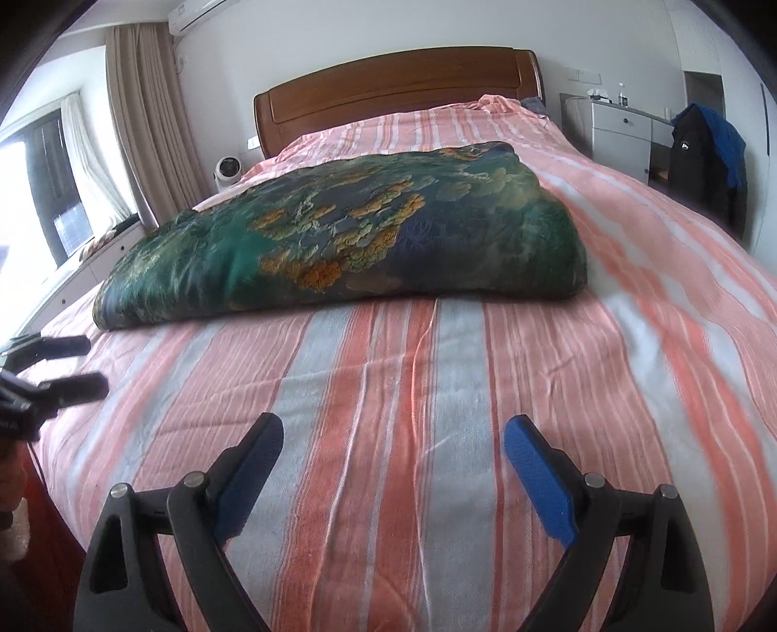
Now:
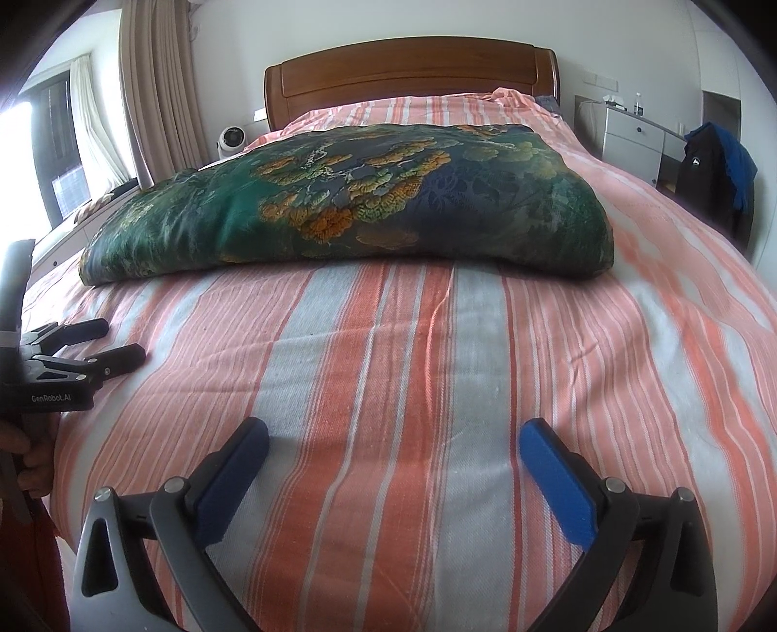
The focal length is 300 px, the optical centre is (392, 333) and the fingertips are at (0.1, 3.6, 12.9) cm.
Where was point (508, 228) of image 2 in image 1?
[482, 264]
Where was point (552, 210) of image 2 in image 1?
[523, 241]
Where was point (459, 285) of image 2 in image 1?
[442, 316]
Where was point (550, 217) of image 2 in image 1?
[521, 248]
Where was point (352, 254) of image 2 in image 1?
[345, 298]
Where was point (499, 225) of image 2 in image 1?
[474, 263]
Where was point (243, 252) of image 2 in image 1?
[248, 301]
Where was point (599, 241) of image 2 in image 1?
[571, 265]
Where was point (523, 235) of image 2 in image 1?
[497, 268]
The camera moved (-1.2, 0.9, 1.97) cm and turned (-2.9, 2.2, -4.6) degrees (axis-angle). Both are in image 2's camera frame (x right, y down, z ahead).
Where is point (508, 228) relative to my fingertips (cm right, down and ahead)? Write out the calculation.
Same point in image 1: (482, 264)
Lens distortion: too large to triangulate
Depth by eye ≈ 14.3 cm
Right of the camera ≈ 6.1 cm
Down from the camera ≈ -5.5 cm
From the fingertips = (right, down, depth) - fingertips = (6.1, -5.5, 14.3) - (0.1, 3.6, 12.9) = (6.0, -9.1, 1.4) cm
Would closing now pinch that exact spot? no
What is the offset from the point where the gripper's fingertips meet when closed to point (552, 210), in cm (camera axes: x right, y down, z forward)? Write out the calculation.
Same point in image 1: (523, 241)
Lens distortion: too large to triangulate
Depth by eye ≈ 13.6 cm
Right of the camera ≈ 8.7 cm
Down from the camera ≈ -6.7 cm
From the fingertips = (right, down, depth) - fingertips = (8.7, -6.7, 13.6) - (0.1, 3.6, 12.9) = (8.6, -10.3, 0.7) cm
Would closing now pinch that exact spot? no
